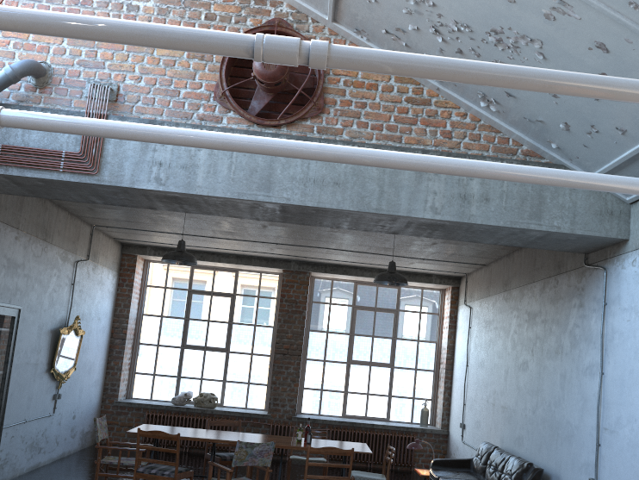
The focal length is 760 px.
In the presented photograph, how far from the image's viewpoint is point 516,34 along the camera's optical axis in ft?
18.8

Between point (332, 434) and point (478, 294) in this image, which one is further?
point (332, 434)

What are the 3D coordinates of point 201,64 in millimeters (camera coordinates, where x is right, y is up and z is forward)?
(-1132, 1698, 7472)

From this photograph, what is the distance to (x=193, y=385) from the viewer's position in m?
15.9

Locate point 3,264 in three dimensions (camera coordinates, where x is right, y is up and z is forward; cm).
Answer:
(-392, -31, 971)

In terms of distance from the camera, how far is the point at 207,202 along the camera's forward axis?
750cm

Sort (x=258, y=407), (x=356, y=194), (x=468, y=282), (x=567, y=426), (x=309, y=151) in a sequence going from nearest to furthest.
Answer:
(x=309, y=151) → (x=356, y=194) → (x=567, y=426) → (x=468, y=282) → (x=258, y=407)

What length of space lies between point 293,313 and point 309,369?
1414mm

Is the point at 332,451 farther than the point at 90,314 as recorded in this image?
No

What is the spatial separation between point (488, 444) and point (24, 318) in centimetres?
664

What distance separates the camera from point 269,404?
1507cm

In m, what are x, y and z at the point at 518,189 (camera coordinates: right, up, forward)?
(1.91, 0.49, 7.24)

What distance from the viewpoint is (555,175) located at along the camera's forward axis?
3971mm

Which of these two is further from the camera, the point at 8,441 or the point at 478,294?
the point at 478,294

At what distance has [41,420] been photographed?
11.7 m

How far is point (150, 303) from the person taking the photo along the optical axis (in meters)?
16.1

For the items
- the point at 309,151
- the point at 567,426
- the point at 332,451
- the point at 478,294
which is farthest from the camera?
the point at 478,294

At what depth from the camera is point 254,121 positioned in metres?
7.34

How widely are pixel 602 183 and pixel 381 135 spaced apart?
361cm

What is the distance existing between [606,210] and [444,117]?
1.80 m

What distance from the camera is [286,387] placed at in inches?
595

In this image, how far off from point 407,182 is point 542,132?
132 centimetres

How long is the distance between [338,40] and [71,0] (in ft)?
8.54
